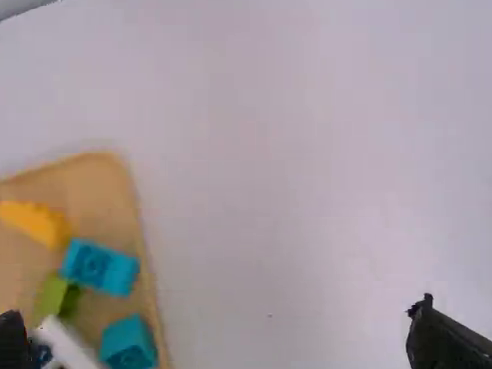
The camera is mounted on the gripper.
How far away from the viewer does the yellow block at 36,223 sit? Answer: 313 millimetres.
